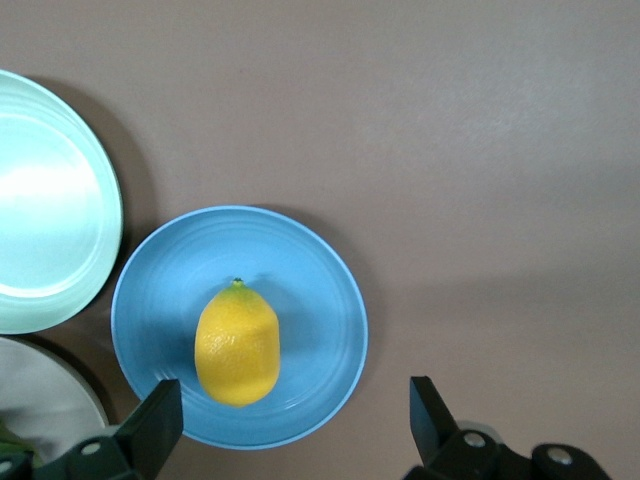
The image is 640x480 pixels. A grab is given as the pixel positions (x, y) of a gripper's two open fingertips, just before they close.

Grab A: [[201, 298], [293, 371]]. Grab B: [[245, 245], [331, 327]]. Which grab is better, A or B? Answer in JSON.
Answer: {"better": "A", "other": "misses"}

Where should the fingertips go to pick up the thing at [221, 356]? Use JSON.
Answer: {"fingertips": [[189, 339], [294, 337]]}

